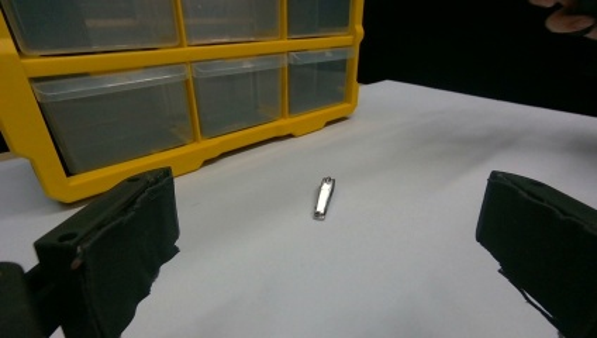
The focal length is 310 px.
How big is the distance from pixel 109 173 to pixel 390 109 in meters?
0.432

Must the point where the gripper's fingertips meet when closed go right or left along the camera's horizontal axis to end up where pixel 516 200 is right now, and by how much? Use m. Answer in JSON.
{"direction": "right", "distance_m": 0.046}

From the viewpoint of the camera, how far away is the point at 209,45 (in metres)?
0.300

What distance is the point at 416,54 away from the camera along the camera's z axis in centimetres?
77.8

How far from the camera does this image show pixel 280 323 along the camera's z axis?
16.6cm

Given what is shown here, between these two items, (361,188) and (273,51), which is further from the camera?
(273,51)

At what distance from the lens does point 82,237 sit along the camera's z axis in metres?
0.059

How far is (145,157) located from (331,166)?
0.618 ft

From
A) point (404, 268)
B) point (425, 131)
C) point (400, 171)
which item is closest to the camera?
point (404, 268)

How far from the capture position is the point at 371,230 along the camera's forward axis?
23.8cm

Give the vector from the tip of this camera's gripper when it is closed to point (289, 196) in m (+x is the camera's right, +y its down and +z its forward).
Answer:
(-0.018, 0.017, 0.167)

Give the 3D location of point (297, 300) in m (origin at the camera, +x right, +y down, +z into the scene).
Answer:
(0.000, 0.077, 0.180)

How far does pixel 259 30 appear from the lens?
33.4 cm

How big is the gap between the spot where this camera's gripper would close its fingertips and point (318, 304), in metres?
0.096

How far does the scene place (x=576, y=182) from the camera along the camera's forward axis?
11.96 inches

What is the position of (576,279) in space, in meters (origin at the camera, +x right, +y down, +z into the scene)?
(0.058, 0.023, 0.064)

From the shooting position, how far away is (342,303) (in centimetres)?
17.8

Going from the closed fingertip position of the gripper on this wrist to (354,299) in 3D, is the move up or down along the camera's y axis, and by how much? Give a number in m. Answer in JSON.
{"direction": "down", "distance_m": 0.070}

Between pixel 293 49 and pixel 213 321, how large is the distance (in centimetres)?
30.4

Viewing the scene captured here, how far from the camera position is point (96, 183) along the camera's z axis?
26.5 cm

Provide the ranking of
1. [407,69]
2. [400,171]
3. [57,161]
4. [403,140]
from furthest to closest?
[407,69] → [403,140] → [400,171] → [57,161]

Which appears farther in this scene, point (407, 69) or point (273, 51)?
point (407, 69)

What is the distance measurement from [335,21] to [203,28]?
0.616 ft

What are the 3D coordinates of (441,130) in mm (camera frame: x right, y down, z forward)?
(204, -56, 435)

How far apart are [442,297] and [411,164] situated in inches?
7.25

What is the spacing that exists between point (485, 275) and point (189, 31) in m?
0.311

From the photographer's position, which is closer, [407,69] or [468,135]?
[468,135]
